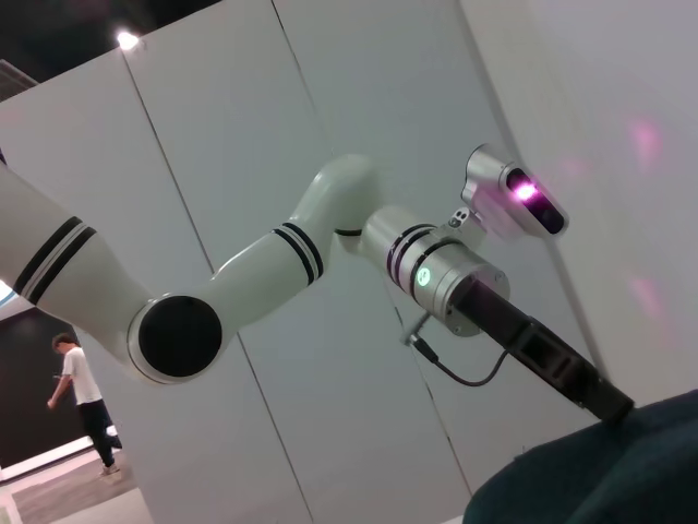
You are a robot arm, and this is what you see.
### Give me the range from the camera to the spot at pixel 383,132. In feet, please. Return JSON.
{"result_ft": 4.6}

### Tell me how far into the scene the spot at pixel 163,462 sits, measured from the camera. In feet, please. Return JSON.
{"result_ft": 5.3}

### Let me know the depth of the spot at pixel 180,271. In feet, please. Return JSON.
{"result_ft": 4.9}

### So how far is the spot at pixel 274,461 from the spot at pixel 163,462? In feet, please. Return JSON.
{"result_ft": 0.9}

